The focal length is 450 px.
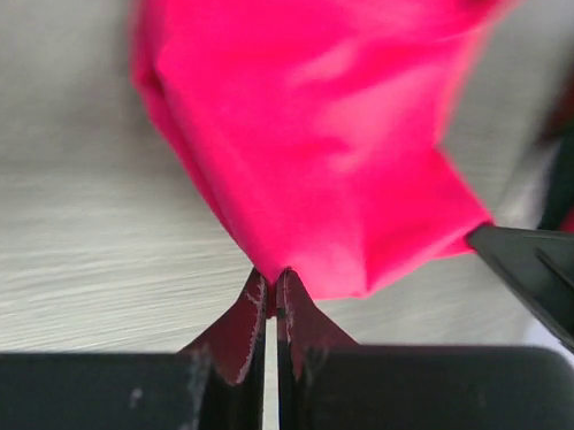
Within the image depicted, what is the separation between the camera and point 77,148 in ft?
0.535

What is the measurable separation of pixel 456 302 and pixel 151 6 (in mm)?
388

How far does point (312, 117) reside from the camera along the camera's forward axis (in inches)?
7.63

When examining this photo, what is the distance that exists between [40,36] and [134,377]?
0.484 feet

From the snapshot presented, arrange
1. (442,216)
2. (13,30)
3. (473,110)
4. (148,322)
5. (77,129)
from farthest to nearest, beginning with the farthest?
(473,110)
(442,216)
(148,322)
(77,129)
(13,30)

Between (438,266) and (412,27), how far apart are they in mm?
224

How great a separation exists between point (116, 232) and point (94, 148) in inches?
1.43

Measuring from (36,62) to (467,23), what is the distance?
20.9 centimetres

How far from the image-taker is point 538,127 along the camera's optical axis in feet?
1.368

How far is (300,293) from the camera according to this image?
115 millimetres

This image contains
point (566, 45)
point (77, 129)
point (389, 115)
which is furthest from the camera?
point (566, 45)

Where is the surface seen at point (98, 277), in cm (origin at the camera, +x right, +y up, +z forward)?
(-7.8, -2.6, 18.6)

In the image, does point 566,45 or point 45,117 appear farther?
point 566,45

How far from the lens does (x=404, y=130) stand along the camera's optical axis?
245 mm

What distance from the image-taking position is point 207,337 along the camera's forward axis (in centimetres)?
8.7

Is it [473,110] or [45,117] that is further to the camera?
[473,110]

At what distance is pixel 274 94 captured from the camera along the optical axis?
0.181 meters

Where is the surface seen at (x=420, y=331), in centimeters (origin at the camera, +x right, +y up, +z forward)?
(12.2, -10.7, 41.0)

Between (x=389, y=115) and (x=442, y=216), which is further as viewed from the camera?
(x=442, y=216)

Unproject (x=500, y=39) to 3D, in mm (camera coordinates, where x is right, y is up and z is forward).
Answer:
(153, 125, 321)

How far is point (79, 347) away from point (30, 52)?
12.0cm

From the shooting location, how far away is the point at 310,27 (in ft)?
0.618

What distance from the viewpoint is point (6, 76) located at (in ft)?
0.464
